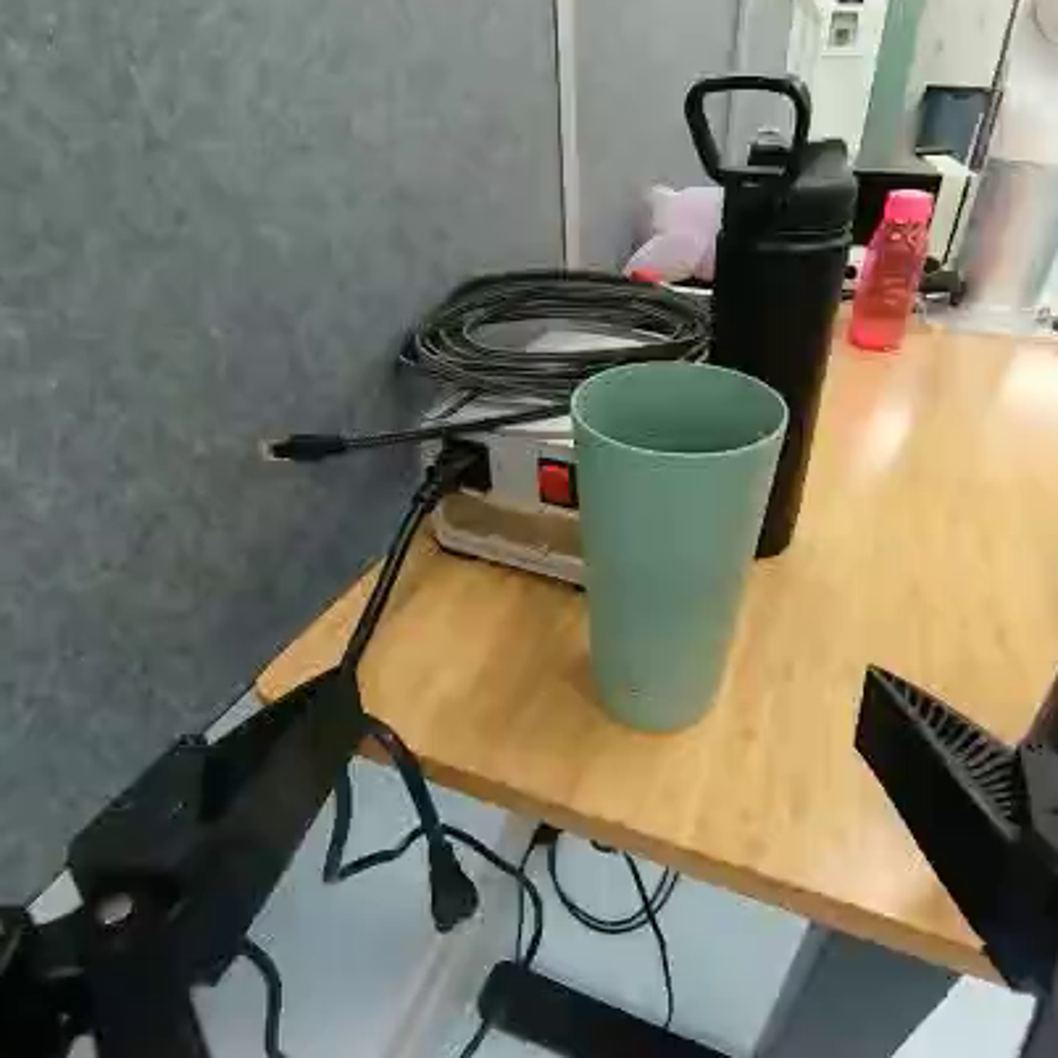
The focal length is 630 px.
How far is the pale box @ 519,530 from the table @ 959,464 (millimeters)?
It's about 402 millimeters.
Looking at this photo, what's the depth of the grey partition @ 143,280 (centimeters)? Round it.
30 centimeters.
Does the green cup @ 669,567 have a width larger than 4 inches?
no
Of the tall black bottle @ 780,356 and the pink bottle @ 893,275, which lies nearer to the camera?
That's the tall black bottle.
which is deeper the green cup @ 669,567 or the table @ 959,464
The table is the more distant one.
